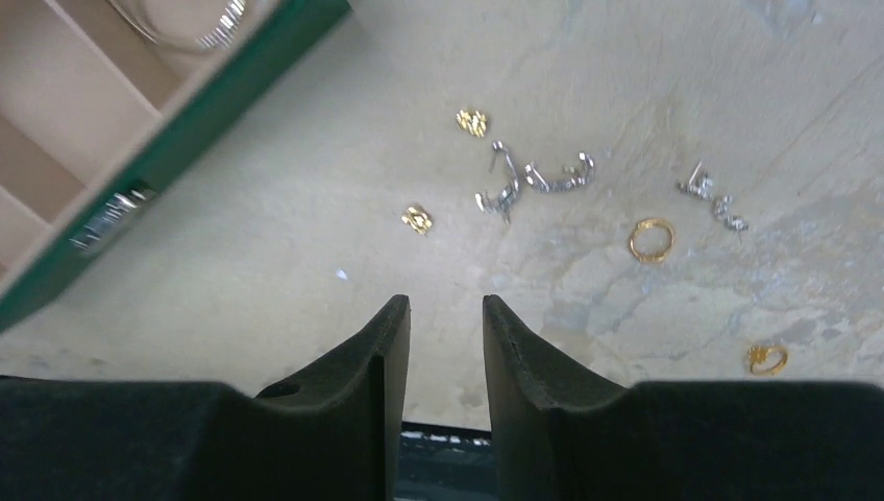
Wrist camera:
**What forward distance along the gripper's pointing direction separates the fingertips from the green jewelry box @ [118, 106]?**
9.5cm

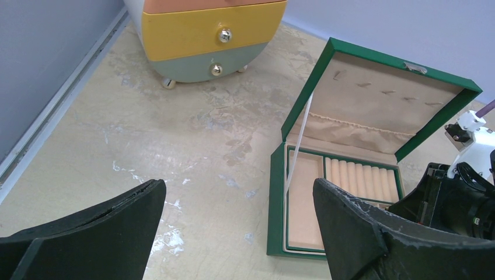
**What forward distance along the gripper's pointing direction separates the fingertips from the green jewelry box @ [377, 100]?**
21.4cm

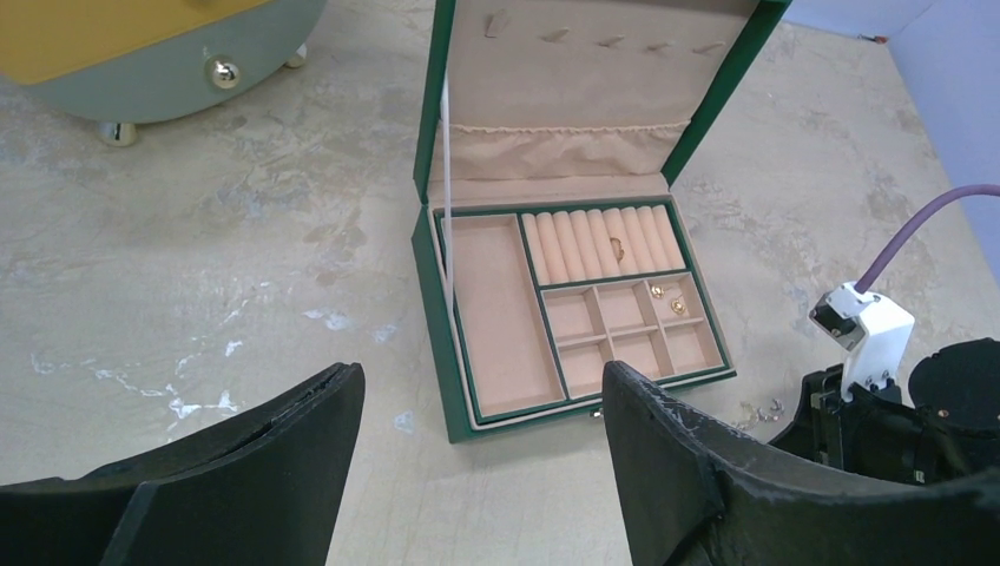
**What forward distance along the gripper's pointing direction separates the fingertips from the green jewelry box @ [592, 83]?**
26.2cm

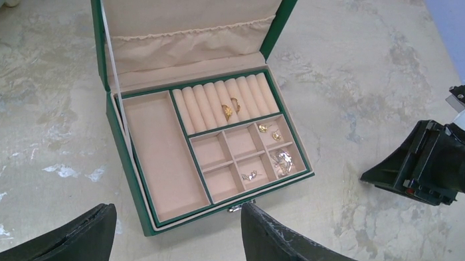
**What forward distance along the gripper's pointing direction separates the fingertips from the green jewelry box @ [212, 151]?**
17.0cm

